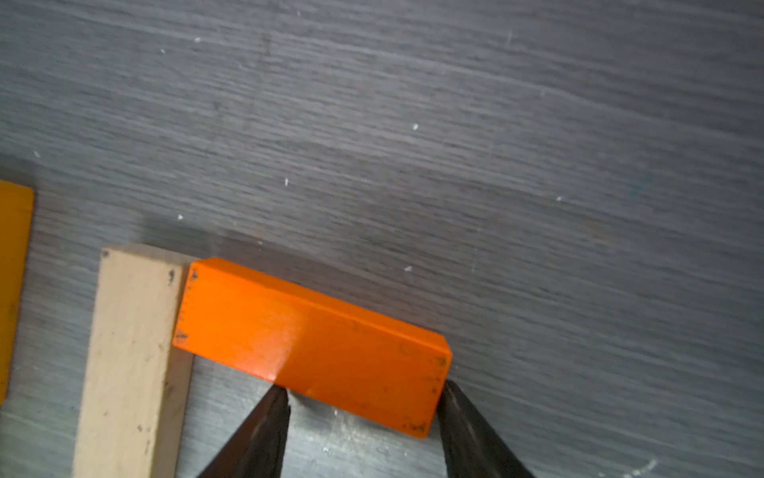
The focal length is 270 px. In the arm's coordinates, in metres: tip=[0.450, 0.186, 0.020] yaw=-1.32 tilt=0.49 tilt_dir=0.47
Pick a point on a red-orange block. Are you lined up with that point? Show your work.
Red-orange block: pixel (309, 343)
Going straight down, the gripper lands at: (371, 393)
Offset right in the picture ≈ -0.019 m
Offset up in the picture ≈ 0.019 m
Picture right, in the arm's axes = (cos(yaw), sin(yaw)) = (cos(-1.32), sin(-1.32)) = (0.248, -0.969)
Picture up, in the arm's axes = (-sin(yaw), cos(yaw)) = (0.969, 0.248)
Move = offset right × picture right + offset up × picture up = -0.019 × (0.248, -0.969) + 0.019 × (0.969, 0.248) = (0.014, 0.023) m
Target = tip + move = (0.450, 0.186) + (0.014, 0.023) = (0.464, 0.209) m
Length of the move = √(0.014² + 0.023²) = 0.027 m
Lined up (within 0.02 m)? 0.027 ≥ 0.02, so no
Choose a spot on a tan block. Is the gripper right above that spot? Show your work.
Tan block: pixel (131, 355)
Going straight down, the gripper lands at: (371, 393)
Offset right in the picture ≈ -0.082 m
Offset up in the picture ≈ 0.013 m
Picture right, in the arm's axes = (cos(yaw), sin(yaw)) = (cos(-1.32), sin(-1.32)) = (0.248, -0.969)
Picture up, in the arm's axes = (-sin(yaw), cos(yaw)) = (0.969, 0.248)
Move = offset right × picture right + offset up × picture up = -0.082 × (0.248, -0.969) + 0.013 × (0.969, 0.248) = (-0.008, 0.083) m
Target = tip + move = (0.450, 0.186) + (-0.008, 0.083) = (0.442, 0.269) m
Length of the move = √((-0.008)² + 0.083²) = 0.083 m
Lined up (within 0.02 m)? 0.083 ≥ 0.02, so no
